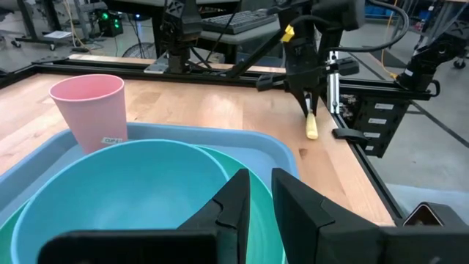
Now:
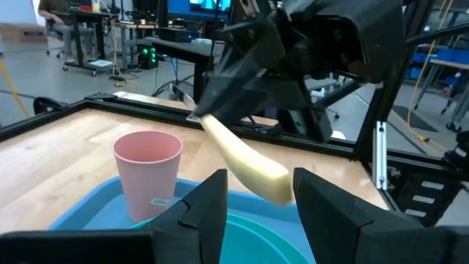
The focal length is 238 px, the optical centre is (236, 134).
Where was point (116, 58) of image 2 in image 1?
[73, 27]
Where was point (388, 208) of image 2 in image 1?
[338, 127]
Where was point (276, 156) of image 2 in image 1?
[235, 96]
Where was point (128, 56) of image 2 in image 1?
[87, 23]
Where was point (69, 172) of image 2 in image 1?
[23, 132]
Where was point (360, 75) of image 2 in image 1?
moved
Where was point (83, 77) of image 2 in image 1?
[41, 52]
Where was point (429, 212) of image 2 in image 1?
[383, 132]
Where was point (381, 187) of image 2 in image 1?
[334, 111]
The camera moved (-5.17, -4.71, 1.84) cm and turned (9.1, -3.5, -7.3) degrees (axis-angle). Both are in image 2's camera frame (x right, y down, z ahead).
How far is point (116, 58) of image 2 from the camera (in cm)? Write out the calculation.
In image 1: (73, 27)
Lens distortion: small
With the camera's turn undone = (73, 27) rotated by (-9.1, 3.5, 7.3) degrees = (113, 56)
Parallax in x = 113 - 116 = -3 px, too small to triangulate
Estimated depth ≈ 417.0 cm
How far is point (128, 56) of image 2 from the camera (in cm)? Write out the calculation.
In image 1: (87, 23)
Lens distortion: small
With the camera's turn undone = (87, 23) rotated by (-9.1, 3.5, 7.3) degrees = (126, 54)
Parallax in x = 126 - 128 = -2 px, too small to triangulate
Estimated depth ≈ 441.5 cm
